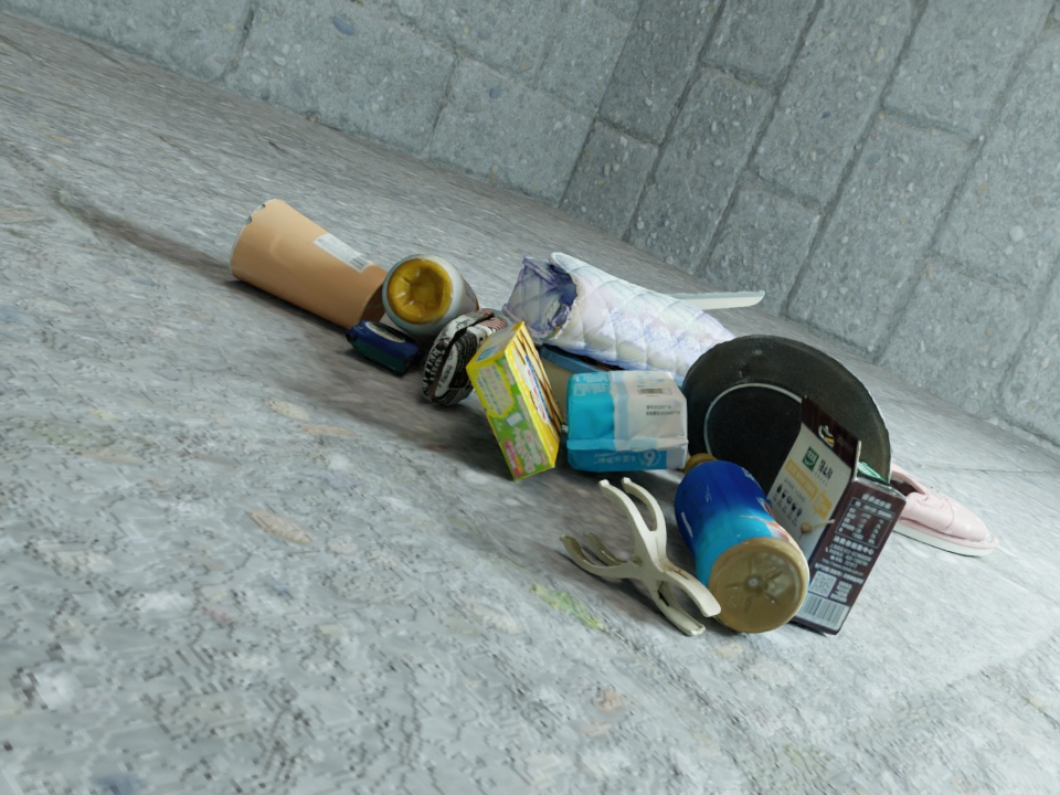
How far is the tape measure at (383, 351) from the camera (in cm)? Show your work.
Edge pixels: (350, 328), (415, 362)
Actual size ≈ 6.0 cm
Apparent size = √((415 - 350)² + (362 - 328)²) = 73 px
Focal length ≈ 1010 px
Distance = focal length · actual size / apparent size = 1010 · 6.0 / 73 = 83.0 cm
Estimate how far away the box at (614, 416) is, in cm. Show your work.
Edge pixels: (554, 395), (684, 396)
Actual size ≈ 11.7 cm
Apparent size = √((684 - 554)² + (396 - 395)²) = 130 px
Distance = focal length · actual size / apparent size = 1010 · 11.7 / 130 = 90.9 cm
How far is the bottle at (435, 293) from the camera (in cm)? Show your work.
Edge pixels: (383, 320), (456, 270)
Actual size ≈ 8.0 cm
Apparent size = √((456 - 383)² + (320 - 270)²) = 88 px
Distance = focal length · actual size / apparent size = 1010 · 8.0 / 88 = 91.8 cm
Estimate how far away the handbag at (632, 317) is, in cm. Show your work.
Edge pixels: (525, 257), (731, 339)
Actual size ≈ 19.8 cm
Apparent size = √((731 - 525)² + (339 - 257)²) = 222 px
Distance = focal length · actual size / apparent size = 1010 · 19.8 / 222 = 90.1 cm
